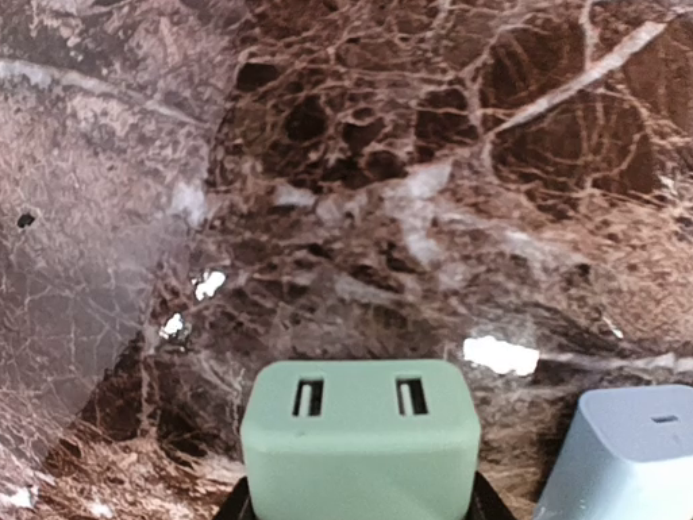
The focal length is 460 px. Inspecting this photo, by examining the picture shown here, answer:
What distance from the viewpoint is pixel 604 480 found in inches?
3.14

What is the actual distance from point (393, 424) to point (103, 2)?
9.3 cm

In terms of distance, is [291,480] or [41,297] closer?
[291,480]

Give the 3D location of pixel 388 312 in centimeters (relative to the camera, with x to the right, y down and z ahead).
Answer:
(0.8, 1.0, 9.1)

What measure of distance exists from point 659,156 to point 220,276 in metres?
0.093

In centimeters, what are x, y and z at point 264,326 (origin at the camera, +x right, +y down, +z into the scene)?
(-1.7, 1.3, 9.3)

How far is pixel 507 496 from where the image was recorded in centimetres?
11.0

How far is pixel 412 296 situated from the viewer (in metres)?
0.090

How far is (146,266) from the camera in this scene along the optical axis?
8.9 cm

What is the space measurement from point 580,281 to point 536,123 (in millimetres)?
34

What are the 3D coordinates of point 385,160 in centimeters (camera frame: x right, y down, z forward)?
(0.7, -1.8, 8.1)

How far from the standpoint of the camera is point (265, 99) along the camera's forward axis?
0.255 feet

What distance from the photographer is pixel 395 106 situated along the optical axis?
0.256 ft

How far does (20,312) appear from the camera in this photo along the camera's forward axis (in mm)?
93

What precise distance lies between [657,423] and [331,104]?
97 millimetres

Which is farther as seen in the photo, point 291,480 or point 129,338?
point 129,338

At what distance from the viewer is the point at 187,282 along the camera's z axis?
9.0cm

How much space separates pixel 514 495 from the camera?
0.362ft

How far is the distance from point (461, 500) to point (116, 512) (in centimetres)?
10.6
